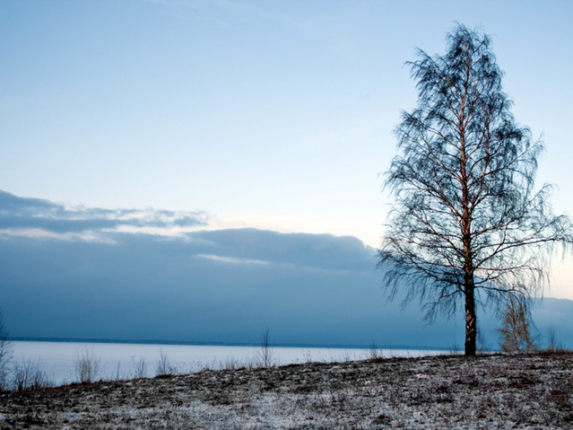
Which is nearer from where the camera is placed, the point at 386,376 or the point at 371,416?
the point at 371,416

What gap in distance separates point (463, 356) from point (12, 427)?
1550 cm

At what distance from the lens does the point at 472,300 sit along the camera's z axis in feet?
61.0

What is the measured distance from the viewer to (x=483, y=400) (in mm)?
10143

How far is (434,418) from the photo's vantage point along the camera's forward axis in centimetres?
933

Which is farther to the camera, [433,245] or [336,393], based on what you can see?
[433,245]

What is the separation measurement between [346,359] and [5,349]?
79.1 ft

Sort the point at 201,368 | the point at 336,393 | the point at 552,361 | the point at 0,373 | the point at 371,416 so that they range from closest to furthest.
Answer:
the point at 371,416, the point at 336,393, the point at 552,361, the point at 201,368, the point at 0,373

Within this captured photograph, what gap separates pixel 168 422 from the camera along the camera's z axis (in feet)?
33.8

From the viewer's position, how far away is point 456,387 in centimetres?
1178

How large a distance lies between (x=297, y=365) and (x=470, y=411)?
10191 millimetres

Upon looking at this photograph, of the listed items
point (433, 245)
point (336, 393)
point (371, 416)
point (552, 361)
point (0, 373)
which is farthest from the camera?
point (0, 373)

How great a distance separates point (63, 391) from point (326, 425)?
1042 cm

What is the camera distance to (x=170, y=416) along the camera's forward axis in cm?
1095

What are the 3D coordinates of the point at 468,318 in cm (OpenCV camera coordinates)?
(774, 438, 1873)

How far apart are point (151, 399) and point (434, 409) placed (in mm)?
8077

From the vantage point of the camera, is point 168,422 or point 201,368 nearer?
point 168,422

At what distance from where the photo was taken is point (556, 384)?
11.1 meters

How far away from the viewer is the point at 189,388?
1496cm

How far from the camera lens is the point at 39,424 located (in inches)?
405

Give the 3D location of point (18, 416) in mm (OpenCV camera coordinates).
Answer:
(-6653, 4987, 11090)

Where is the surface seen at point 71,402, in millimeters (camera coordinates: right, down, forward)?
(-6277, 5470, 13015)

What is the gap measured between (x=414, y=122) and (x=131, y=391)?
16097 millimetres
